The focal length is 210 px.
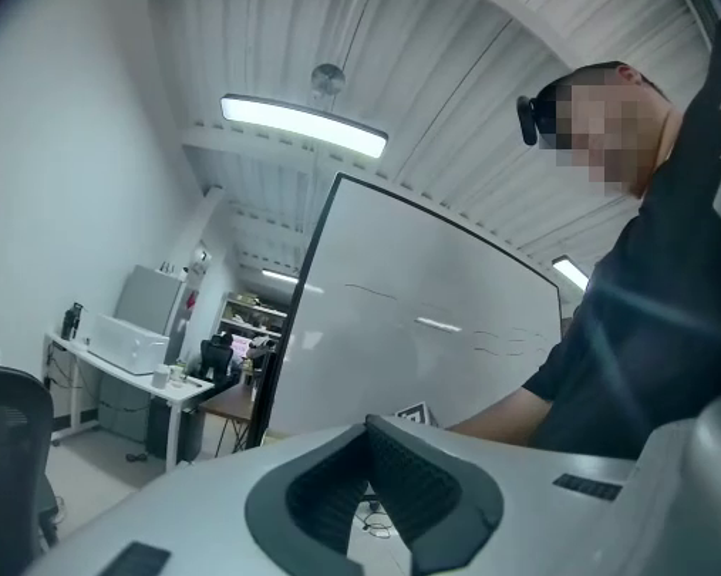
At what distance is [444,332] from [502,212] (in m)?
2.20

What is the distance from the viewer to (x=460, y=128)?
147.5cm

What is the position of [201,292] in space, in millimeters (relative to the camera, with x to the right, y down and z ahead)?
(-2304, 23, 2730)

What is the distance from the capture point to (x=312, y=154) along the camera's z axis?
6.553 ft

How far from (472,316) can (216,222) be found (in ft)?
10.94

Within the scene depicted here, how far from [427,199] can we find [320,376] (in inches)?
89.62

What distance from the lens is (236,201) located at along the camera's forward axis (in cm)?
286.6

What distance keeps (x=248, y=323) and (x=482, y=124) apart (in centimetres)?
390.7

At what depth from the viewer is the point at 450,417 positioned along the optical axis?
546mm

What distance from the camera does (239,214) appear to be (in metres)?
3.13

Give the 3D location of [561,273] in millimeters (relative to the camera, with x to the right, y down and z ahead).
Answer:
(3041, -285, 2544)

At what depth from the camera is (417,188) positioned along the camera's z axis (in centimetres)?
217.1

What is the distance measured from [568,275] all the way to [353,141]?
8.773 feet

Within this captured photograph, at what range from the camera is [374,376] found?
0.53 metres

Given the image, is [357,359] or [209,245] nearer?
[357,359]

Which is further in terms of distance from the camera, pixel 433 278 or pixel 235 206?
pixel 235 206

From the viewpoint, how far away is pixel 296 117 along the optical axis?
128.4 centimetres

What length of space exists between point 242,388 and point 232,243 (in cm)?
272.1

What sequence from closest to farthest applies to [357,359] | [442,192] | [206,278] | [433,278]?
[357,359], [433,278], [442,192], [206,278]

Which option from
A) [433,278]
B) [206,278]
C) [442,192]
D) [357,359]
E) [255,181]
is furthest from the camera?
[206,278]

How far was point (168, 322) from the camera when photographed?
1518mm

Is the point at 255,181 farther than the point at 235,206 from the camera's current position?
No

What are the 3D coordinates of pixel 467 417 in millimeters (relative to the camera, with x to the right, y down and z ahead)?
(338, 406, 562)
